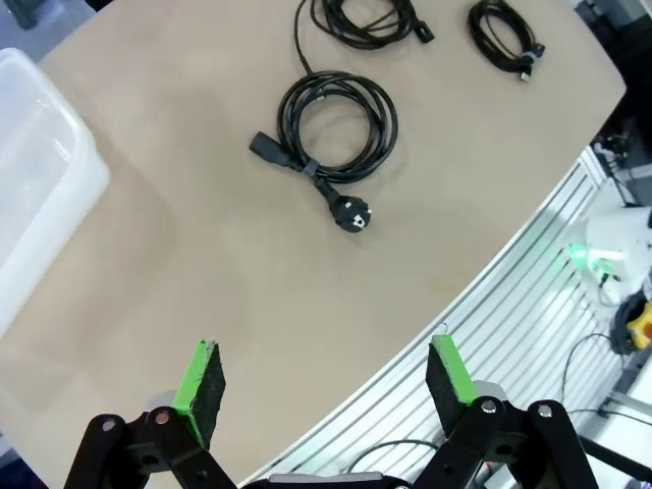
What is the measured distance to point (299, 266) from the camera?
0.40 m

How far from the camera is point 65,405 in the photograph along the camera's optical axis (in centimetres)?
34.9

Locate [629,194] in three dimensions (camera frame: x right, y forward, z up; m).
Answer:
(1.719, 1.563, 0.325)

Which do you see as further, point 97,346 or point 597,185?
point 597,185

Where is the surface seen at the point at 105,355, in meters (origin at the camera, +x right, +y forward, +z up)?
(-0.250, 0.361, -0.118)

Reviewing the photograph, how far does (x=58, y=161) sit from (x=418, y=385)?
613 mm

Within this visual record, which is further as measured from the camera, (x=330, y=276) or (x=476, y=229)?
(x=476, y=229)

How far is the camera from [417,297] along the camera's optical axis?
1.374 feet

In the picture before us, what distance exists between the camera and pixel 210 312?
38.2cm

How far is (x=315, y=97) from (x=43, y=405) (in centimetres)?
50.8

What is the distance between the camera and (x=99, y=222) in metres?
0.36

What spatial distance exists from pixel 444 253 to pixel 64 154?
18.42 inches

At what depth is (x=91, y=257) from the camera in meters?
0.36

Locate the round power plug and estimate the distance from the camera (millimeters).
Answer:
[336, 116], 408 millimeters

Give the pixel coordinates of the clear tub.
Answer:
[41, 173]

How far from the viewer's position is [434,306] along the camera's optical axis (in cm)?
42.2

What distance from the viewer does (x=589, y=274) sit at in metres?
0.62

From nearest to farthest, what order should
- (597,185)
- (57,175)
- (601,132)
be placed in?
(57,175) → (597,185) → (601,132)

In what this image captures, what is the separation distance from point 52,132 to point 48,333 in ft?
0.79
